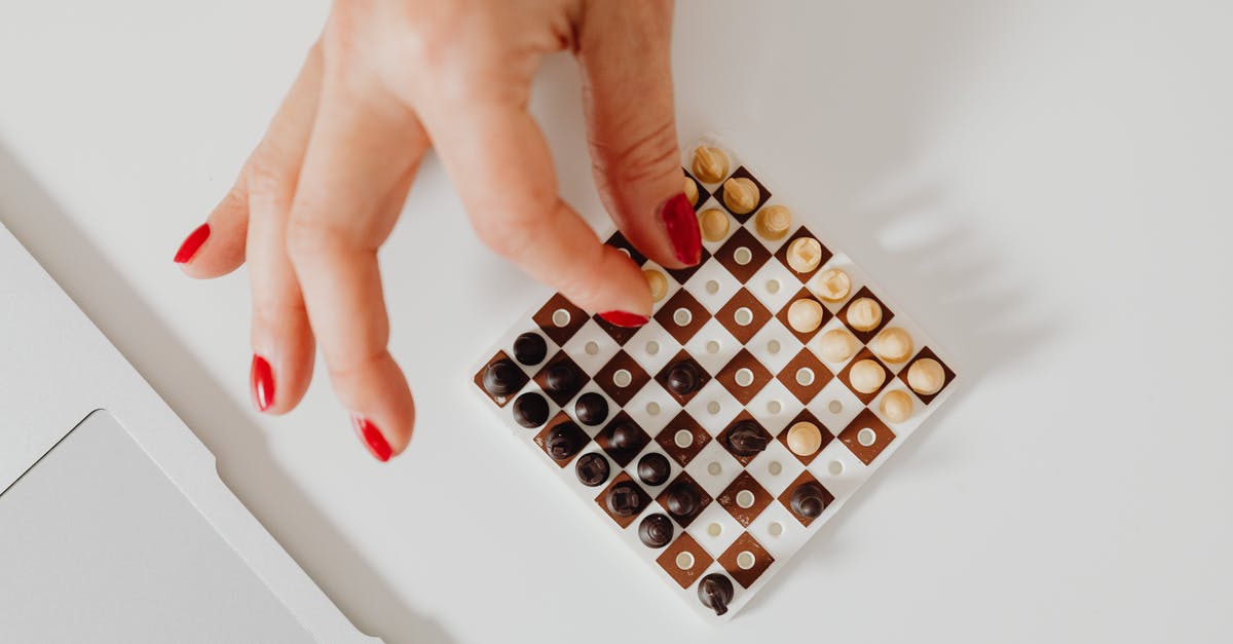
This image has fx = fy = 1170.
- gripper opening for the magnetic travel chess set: 3.7 in.
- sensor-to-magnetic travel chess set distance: 12.2 in.
